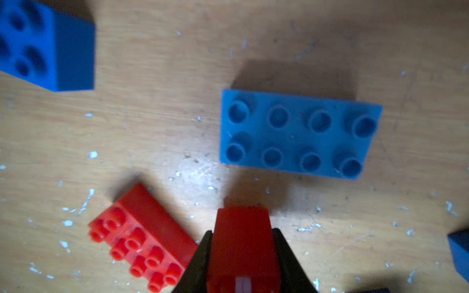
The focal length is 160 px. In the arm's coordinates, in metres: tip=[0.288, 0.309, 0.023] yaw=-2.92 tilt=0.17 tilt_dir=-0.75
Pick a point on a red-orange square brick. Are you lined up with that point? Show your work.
Red-orange square brick: at (242, 243)
Spot straight below the gripper: (240, 218)
Offset right in the image ≈ 0.003 m
Offset up in the image ≈ 0.010 m (measured in the arm's xy plane; from this camera angle, the point appears below the landing spot)
Image right, in the arm's axes = (cos(yaw), sin(yaw)) = (cos(-2.92), sin(-2.92)) = (-0.976, -0.220)
Image up, in the arm's axes = (-sin(yaw), cos(yaw)) = (0.220, -0.976)
Move = offset right × image right + offset up × image up = 0.003 × (-0.976, -0.220) + 0.010 × (0.220, -0.976) = (-0.001, -0.010) m
Target = tip + move = (0.288, 0.309) + (-0.001, -0.010) = (0.287, 0.299) m
Distance to move = √((-0.001)² + (-0.010)²) = 0.010 m
Lined up (within 0.02 m)? 0.010 < 0.02, so yes
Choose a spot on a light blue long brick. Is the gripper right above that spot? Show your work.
Light blue long brick: at (299, 134)
Spot straight below the gripper: (240, 218)
Offset right in the image ≈ 0.027 m
Offset up in the image ≈ 0.060 m
Image right, in the arm's axes = (cos(yaw), sin(yaw)) = (cos(-2.92), sin(-2.92)) = (-0.976, -0.220)
Image up, in the arm's axes = (-sin(yaw), cos(yaw)) = (0.220, -0.976)
Move = offset right × image right + offset up × image up = 0.027 × (-0.976, -0.220) + 0.060 × (0.220, -0.976) = (-0.013, -0.064) m
Target = tip + move = (0.288, 0.309) + (-0.013, -0.064) = (0.275, 0.245) m
Distance to move = √((-0.013)² + (-0.064)²) = 0.065 m
Lined up (within 0.02 m)? 0.065 ≥ 0.02, so no
